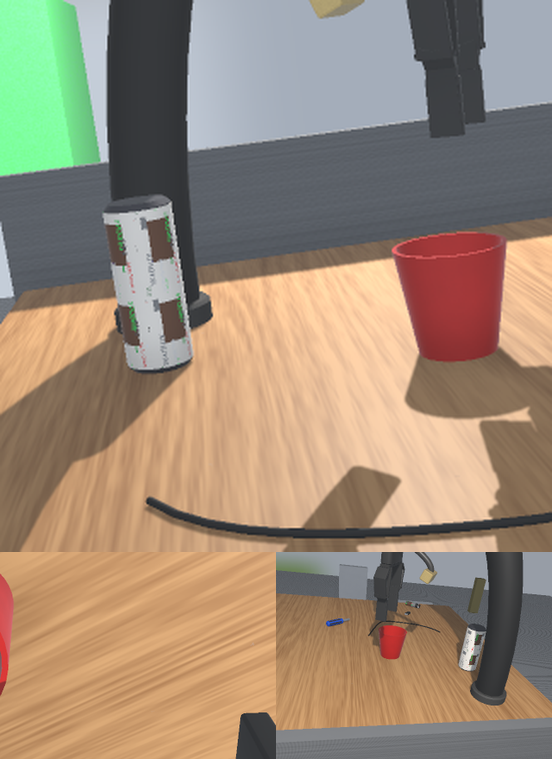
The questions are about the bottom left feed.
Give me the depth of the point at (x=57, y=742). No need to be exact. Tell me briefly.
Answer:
The distance between the lens and the point at (x=57, y=742) is 31 centimeters.
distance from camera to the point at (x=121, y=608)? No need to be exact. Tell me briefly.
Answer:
In this image, the depth of the point at (x=121, y=608) is roughly 27 centimeters.
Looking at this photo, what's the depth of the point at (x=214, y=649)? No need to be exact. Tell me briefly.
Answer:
The z-distance from the camera to the point at (x=214, y=649) is 29 centimeters.
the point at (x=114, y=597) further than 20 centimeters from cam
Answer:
yes
